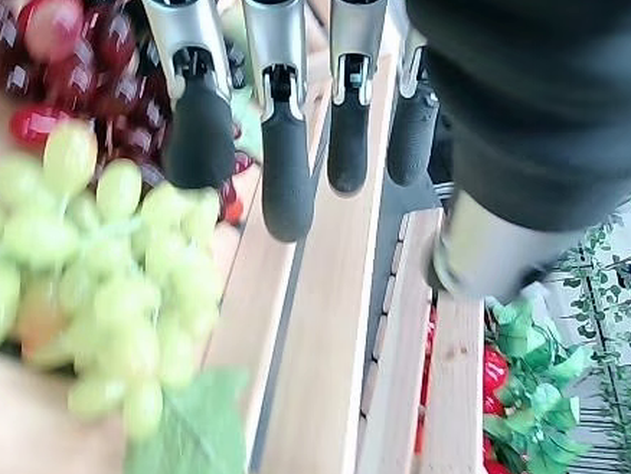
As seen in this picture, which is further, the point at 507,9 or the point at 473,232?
the point at 473,232

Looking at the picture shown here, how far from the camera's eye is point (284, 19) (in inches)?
5.16

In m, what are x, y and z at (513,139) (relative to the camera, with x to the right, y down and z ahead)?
(0.030, -0.015, 0.066)

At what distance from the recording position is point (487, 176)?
3.09 inches

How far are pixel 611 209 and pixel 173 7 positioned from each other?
4.36 inches

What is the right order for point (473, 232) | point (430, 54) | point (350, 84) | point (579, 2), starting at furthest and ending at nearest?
point (350, 84) > point (473, 232) > point (430, 54) > point (579, 2)

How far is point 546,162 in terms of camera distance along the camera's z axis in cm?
6.7

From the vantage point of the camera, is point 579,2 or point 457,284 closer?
point 579,2

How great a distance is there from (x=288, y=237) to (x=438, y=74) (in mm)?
94

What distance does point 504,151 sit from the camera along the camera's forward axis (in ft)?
0.226

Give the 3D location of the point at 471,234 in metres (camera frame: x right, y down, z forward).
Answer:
(0.033, -0.001, 0.094)

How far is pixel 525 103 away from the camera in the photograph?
2.41 inches

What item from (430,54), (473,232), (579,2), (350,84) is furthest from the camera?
(350,84)

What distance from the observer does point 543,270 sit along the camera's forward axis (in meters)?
0.098

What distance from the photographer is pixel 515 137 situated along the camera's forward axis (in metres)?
0.066

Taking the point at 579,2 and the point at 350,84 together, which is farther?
the point at 350,84

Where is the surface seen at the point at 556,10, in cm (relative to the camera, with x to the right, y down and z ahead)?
(2.8, -2.6, 5.0)

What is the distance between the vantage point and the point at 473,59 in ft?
0.201

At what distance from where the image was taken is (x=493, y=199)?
8.2 cm

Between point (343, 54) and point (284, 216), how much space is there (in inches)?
2.19

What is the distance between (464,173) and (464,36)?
3.0cm

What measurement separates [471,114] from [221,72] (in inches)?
3.45

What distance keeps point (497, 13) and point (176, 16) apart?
0.091m
